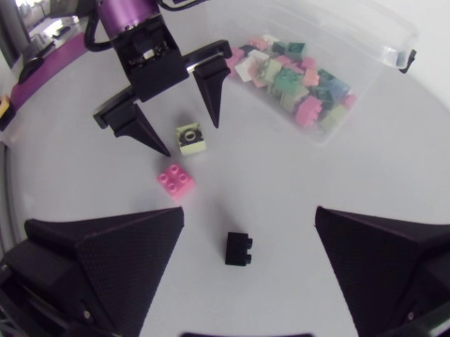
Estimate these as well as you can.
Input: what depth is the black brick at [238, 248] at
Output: Roughly 18.2 cm.
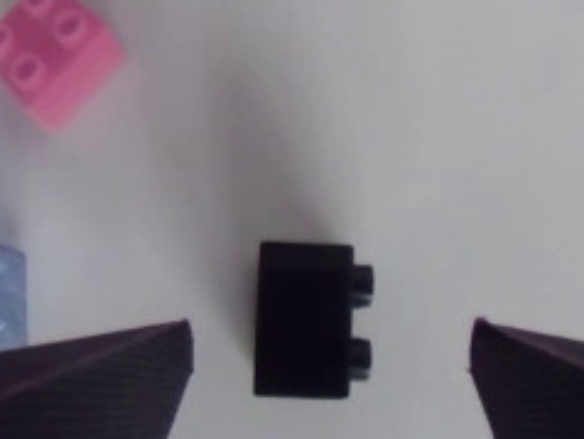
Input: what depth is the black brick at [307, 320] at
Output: Roughly 10.9 cm.
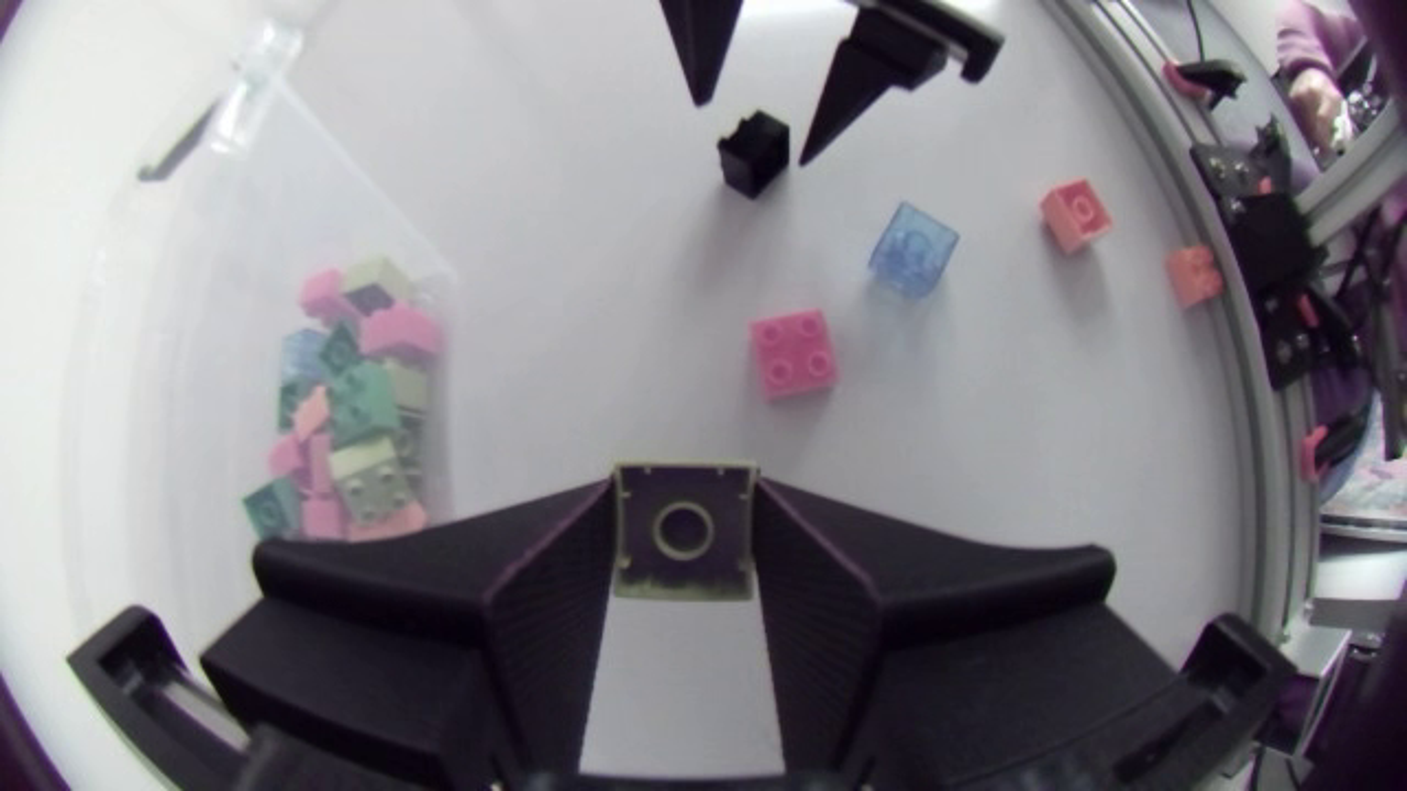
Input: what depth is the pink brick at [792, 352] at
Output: Roughly 19.8 cm.
